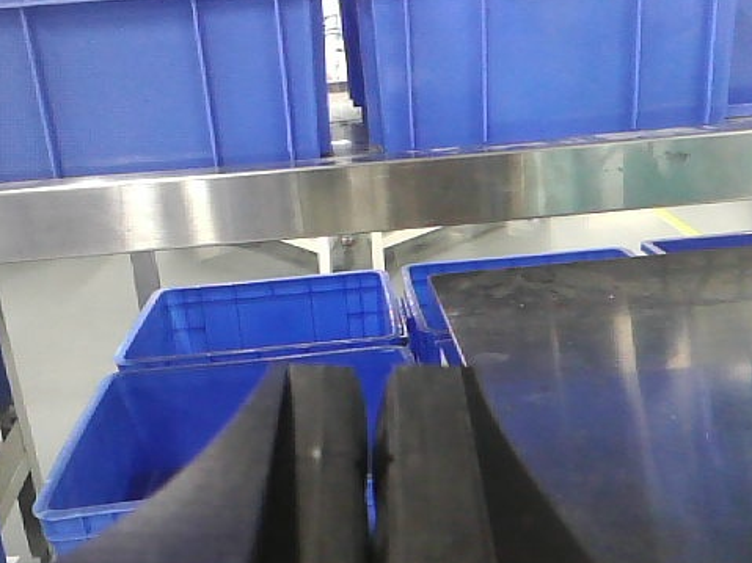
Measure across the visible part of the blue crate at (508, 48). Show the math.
True size ≈ 32.3 cm
Edge pixels: (361, 61), (732, 29)
Size in the image = sqrt((732 - 361)^2 + (61 - 29)^2) = 372 px
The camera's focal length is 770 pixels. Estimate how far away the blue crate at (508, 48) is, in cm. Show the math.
Depth = focal length * true size / size in the image = 770 * 32.3 / 372 = 66.9 cm
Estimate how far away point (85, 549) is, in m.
0.071
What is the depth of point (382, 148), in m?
0.700
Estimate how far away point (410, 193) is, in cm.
63.8
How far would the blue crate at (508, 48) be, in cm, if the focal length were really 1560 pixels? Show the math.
Depth = focal length * true size / size in the image = 1560 * 32.3 / 372 = 135.5 cm
